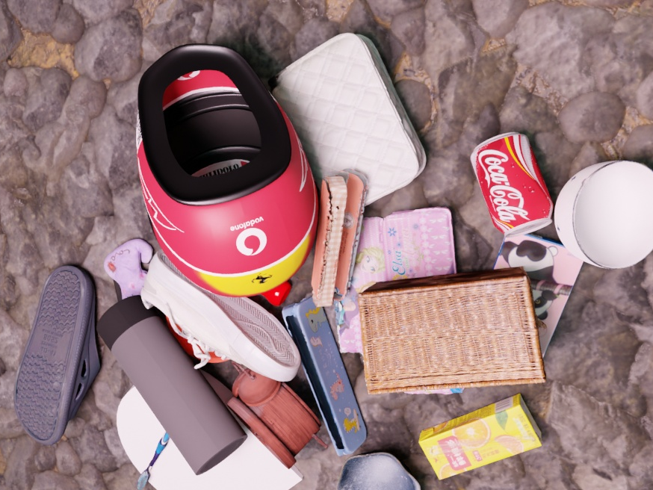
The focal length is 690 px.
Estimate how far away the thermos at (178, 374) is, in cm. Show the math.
Edge pixels: (115, 303), (224, 458)
Actual size across the view: about 25.3 cm
Apparent size = sqrt((224 - 115)^2 + (458 - 303)^2) = 189 px
Depth = focal length * actual size / apparent size = 690 * 25.3 / 189 = 92.4 cm
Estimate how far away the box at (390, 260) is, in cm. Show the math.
Edge pixels: (449, 210), (341, 351)
Actual size across the view: about 22.4 cm
Apparent size = sqrt((449 - 341)^2 + (351 - 210)^2) = 178 px
Depth = focal length * actual size / apparent size = 690 * 22.4 / 178 = 86.8 cm
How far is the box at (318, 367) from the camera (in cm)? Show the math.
Edge pixels: (298, 302), (357, 449)
Actual size across the view: about 20.7 cm
Apparent size = sqrt((357 - 298)^2 + (449 - 302)^2) = 158 px
Depth = focal length * actual size / apparent size = 690 * 20.7 / 158 = 90.4 cm
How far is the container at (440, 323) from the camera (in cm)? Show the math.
Edge pixels: (361, 339), (537, 324)
Actual size across the view: about 19.7 cm
Apparent size = sqrt((537 - 361)^2 + (339 - 324)^2) = 177 px
Depth = focal length * actual size / apparent size = 690 * 19.7 / 177 = 76.8 cm
